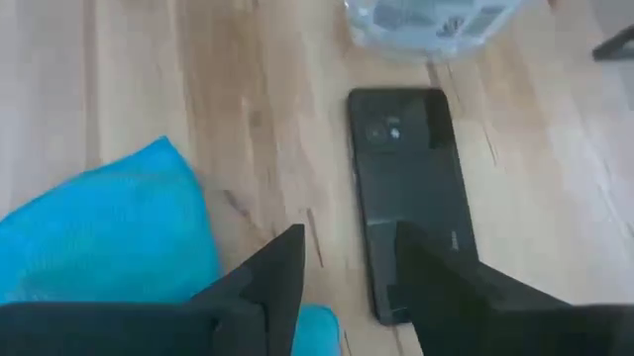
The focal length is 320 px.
A string stretched from the spot at pixel column 293, row 183 to the spot at pixel column 379, row 116 would measure 7.4 cm.
A string stretched from the spot at pixel column 129, row 120 to the spot at pixel column 127, row 132 would measure 0.8 cm.
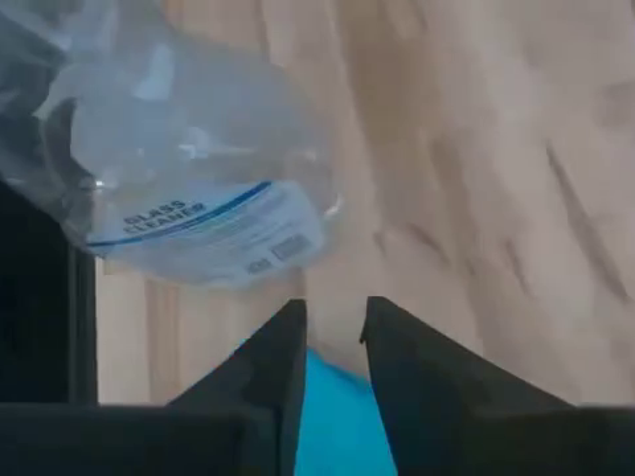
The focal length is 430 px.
A string stretched from the spot at pixel column 326, row 251 to the spot at pixel column 176, row 150 would measure 14.2 cm.
A string stretched from the spot at pixel column 220, row 222 to the spot at pixel column 603, row 33 would measure 25.9 cm.
